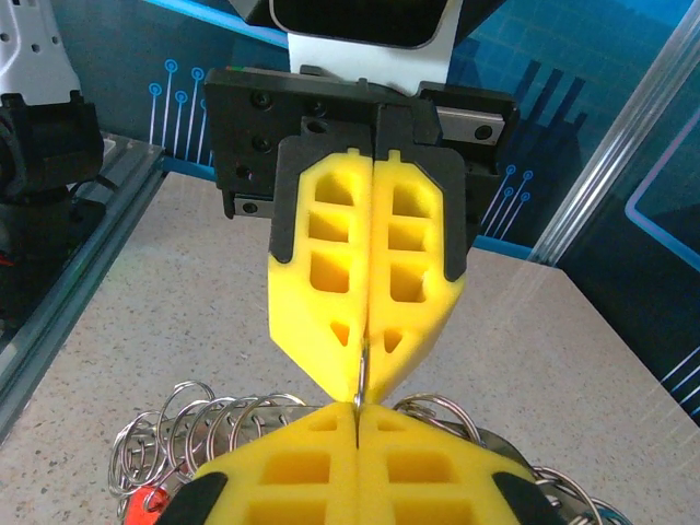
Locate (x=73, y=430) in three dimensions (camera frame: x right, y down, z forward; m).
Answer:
(-0.186, 0.109, 0.283)

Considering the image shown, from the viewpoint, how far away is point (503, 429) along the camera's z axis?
41.6 cm

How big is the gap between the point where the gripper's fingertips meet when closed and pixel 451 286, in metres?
0.04

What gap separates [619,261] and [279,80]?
755mm

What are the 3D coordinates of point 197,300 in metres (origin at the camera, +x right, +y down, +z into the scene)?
(-0.152, 0.033, 0.422)

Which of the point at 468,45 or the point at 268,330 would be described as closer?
the point at 268,330

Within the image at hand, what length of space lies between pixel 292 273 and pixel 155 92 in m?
0.65

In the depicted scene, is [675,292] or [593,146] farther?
[593,146]

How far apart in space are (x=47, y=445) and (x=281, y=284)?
0.27 metres

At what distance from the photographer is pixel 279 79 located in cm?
12.9

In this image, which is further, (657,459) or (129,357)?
(657,459)

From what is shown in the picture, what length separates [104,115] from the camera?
2.095 feet

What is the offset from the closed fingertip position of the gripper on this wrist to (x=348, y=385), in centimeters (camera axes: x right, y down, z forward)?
(-0.2, -0.8, 0.5)

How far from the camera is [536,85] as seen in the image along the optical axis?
687 millimetres

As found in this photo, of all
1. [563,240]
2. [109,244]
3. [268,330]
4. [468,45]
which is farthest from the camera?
[563,240]

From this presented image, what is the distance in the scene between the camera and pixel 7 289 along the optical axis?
0.34 meters

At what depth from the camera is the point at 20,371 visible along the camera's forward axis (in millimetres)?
305

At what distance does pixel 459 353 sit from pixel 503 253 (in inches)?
16.58

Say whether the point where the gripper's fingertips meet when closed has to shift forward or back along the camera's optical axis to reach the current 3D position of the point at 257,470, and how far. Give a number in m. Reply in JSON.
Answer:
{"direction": "back", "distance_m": 0.027}

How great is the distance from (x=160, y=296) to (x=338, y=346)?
1.175 feet

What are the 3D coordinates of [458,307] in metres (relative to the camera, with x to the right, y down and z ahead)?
(0.143, 0.055, 0.573)

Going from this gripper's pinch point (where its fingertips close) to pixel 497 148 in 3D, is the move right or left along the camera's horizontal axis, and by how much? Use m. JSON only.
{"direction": "right", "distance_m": 0.050}

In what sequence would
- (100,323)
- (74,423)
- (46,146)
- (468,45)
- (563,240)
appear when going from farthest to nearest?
1. (563,240)
2. (468,45)
3. (100,323)
4. (46,146)
5. (74,423)

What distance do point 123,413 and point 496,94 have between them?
1.022 feet

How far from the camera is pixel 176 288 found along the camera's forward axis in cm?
42.6

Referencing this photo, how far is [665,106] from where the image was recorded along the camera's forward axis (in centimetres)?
69.4

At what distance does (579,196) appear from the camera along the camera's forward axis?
79.0 cm
